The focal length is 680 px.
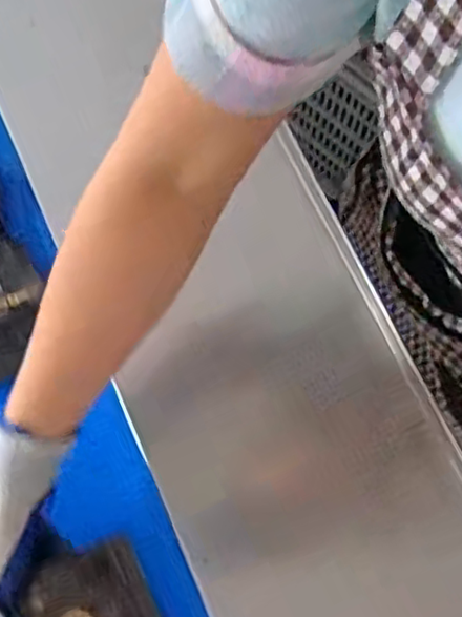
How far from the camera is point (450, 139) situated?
0.27 meters

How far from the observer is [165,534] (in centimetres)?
49.6

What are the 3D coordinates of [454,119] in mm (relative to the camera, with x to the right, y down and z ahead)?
(83, -69, 270)

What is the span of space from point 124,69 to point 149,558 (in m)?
1.06

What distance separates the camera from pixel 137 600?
18.45 inches

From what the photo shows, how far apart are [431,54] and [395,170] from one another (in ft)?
0.20

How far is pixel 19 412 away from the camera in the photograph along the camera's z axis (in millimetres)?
399

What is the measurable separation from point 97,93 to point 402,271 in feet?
3.05

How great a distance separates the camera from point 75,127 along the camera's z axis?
4.418 feet

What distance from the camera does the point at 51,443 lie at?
0.42 m

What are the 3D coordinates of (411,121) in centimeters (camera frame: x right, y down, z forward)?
(7.0, -7.2, 28.2)

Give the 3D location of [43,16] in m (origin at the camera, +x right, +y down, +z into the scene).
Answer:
(-0.297, -0.450, 1.114)

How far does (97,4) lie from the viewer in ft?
3.86

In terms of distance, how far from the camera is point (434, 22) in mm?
257

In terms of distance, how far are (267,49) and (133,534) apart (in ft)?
1.13

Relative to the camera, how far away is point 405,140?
0.963 feet
